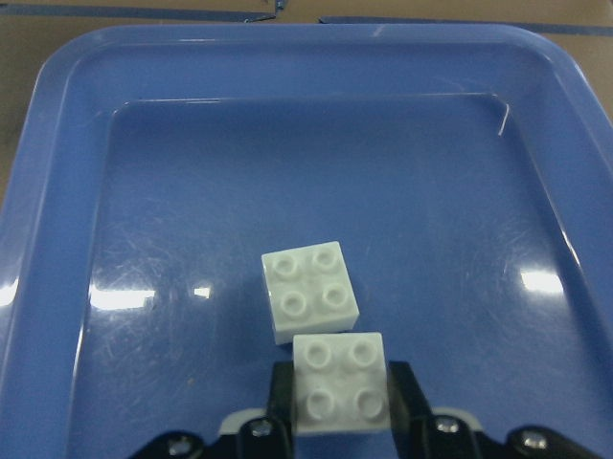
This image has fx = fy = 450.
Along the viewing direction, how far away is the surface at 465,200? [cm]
22.1 cm.
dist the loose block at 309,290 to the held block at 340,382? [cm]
3.6 cm.
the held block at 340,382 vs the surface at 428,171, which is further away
The surface at 428,171.
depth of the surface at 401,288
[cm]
19.6 cm.
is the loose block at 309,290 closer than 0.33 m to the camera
Yes.
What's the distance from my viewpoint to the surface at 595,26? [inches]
11.9 in.
